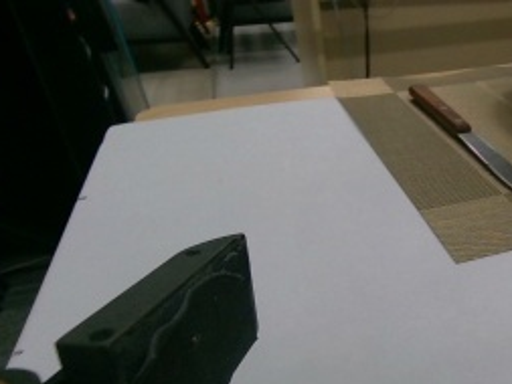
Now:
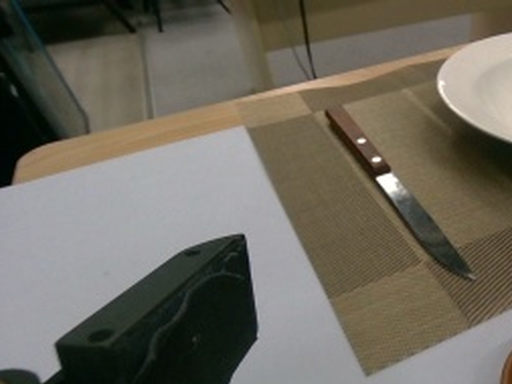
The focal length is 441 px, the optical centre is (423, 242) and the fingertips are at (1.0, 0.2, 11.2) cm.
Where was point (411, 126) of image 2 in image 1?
[486, 106]
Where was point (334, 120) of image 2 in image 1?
[418, 94]
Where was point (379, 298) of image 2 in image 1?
[464, 213]
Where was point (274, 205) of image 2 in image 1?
[365, 147]
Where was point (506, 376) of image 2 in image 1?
out of view
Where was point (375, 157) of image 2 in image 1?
[457, 119]
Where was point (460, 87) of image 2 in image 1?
out of view
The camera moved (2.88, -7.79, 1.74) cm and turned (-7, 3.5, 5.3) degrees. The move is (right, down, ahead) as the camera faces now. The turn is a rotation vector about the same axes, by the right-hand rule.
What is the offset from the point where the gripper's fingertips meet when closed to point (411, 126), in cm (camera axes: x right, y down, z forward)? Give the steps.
In image 1: (486, 106)
Lens distortion: small
Without the rotation = (486, 106) rotated by (7, -3.5, -5.3) degrees = (445, 41)
Disparity in y = 41 - 126 = -85 px
Pixels from centre = 41 - 242 = -201 px
Depth = (focal length × move down - pixels from centre × move ahead) / disparity = (441 × (-7.79) - (-201) × 1.74) / (-85) = (-3435.39 - (-349.74)) / (-85) = -3085.65 / (-85) = 36.3 cm
Right of the camera ≈ -0.9 cm
Down from the camera ≈ -9.7 cm
Offset = (right, down, depth) - fingertips = (-0.9, -9.7, 36.3) - (1.0, 0.2, 11.2) = (-1.9, -9.9, 25.1) cm
If I closed now, would that point be between the fingertips? no
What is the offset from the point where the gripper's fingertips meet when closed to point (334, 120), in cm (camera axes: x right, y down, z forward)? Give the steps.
In image 1: (418, 94)
Lens distortion: small
Without the rotation = (418, 94) rotated by (7, -3.5, -5.3) degrees = (373, 33)
Disparity in y = 33 - 120 = -87 px
Pixels from centre = 33 - 242 = -209 px
Depth = (focal length × move down - pixels from centre × move ahead) / disparity = (441 × (-7.79) - (-209) × 1.74) / (-87) = (-3435.39 - (-363.66)) / (-87) = -3071.73 / (-87) = 35.3 cm
Right of the camera = (x - centre x) × depth / focal length = (334 - 423) × 35.3 / 441 = -7.1 cm
Down from the camera = (y - centre y) × depth / focal length = (120 - 242) × 35.3 / 441 = -9.8 cm
Offset = (right, down, depth) - fingertips = (-7.1, -9.8, 35.3) - (1.0, 0.2, 11.2) = (-8.1, -10.0, 24.1) cm
If I closed now, would that point be between the fingertips? no
